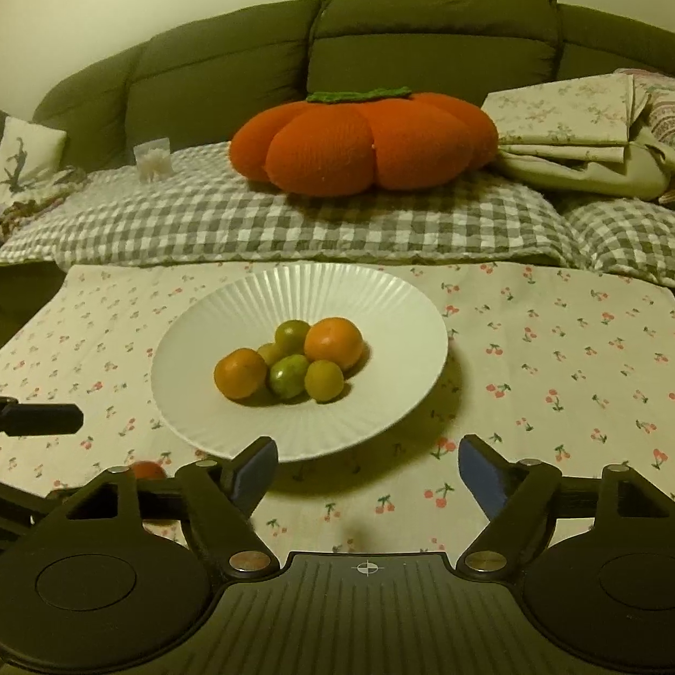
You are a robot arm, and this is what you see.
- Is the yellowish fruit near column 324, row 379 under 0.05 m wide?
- Yes.
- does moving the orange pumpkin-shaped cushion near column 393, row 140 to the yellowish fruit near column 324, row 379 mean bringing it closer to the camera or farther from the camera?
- Closer.
